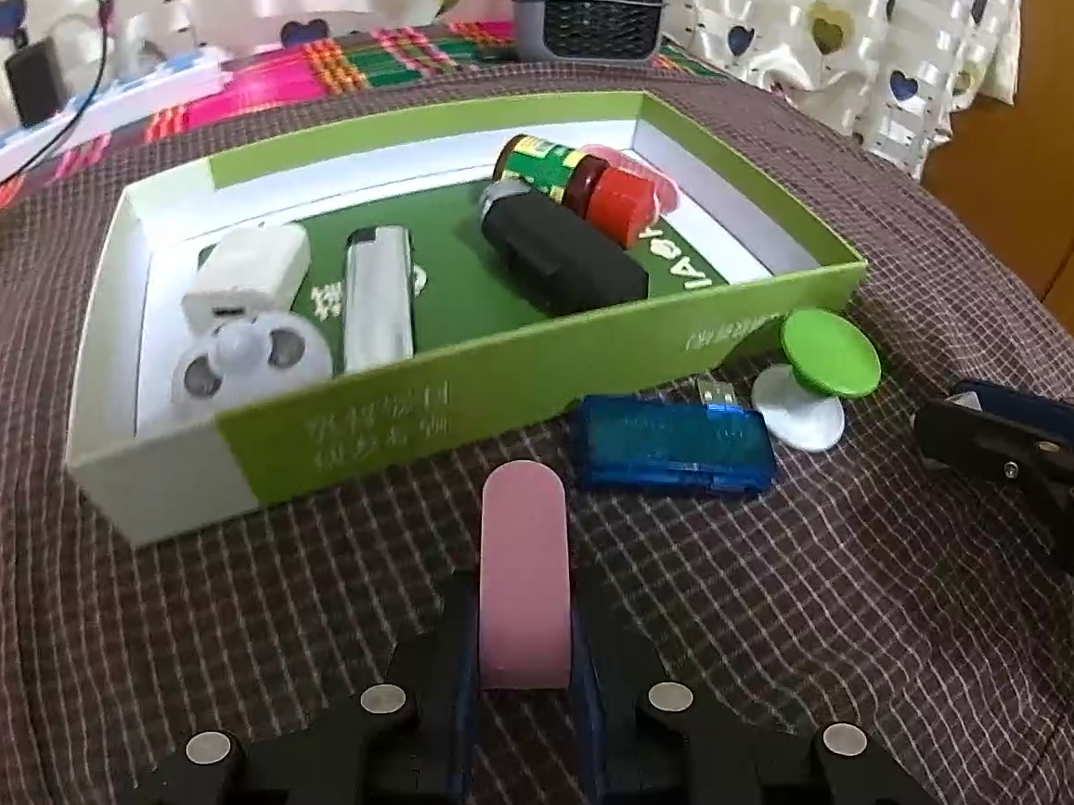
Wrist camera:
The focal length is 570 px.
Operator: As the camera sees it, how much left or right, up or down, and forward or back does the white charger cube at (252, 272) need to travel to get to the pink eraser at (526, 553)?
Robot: Right: 8.3 cm, down: 7.4 cm, back: 4.4 cm.
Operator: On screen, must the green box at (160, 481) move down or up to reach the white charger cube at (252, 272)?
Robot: Up.
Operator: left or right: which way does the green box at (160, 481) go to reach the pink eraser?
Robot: Right.
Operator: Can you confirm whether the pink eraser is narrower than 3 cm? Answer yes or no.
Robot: Yes.
